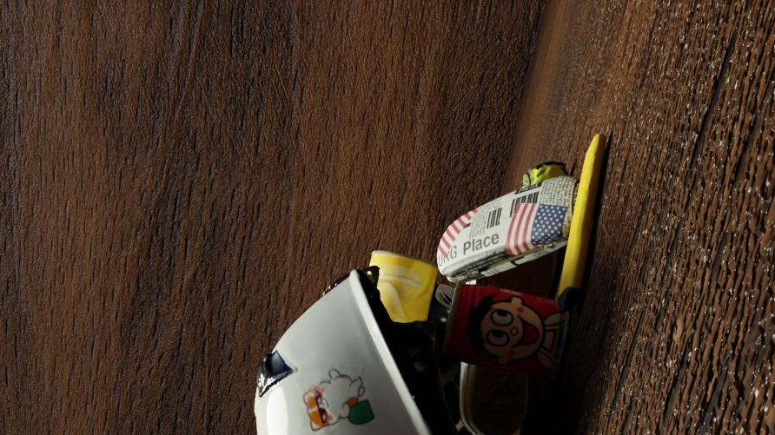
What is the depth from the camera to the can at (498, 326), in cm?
64.7
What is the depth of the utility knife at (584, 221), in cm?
61.9
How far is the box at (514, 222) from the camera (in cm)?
70.2
